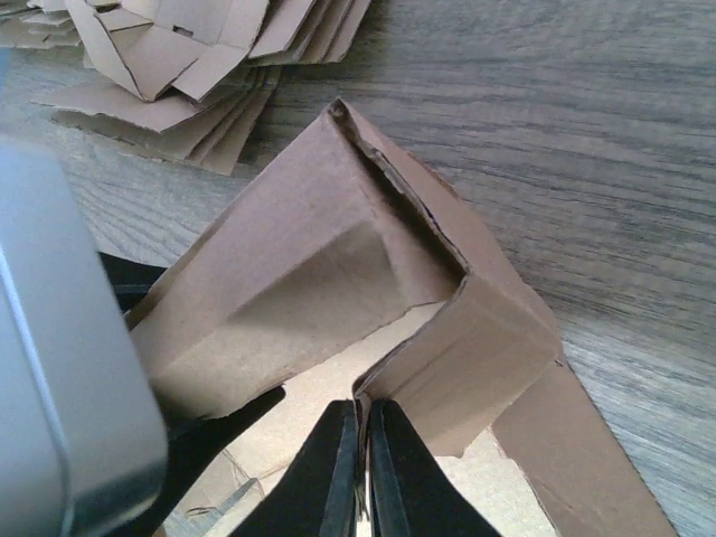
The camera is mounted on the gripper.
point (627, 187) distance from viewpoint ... 16 centimetres
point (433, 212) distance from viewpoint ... 9 centimetres
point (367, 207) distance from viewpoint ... 8 centimetres
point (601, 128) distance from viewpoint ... 17 centimetres
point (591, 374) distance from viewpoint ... 16 centimetres
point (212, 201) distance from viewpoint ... 28 centimetres
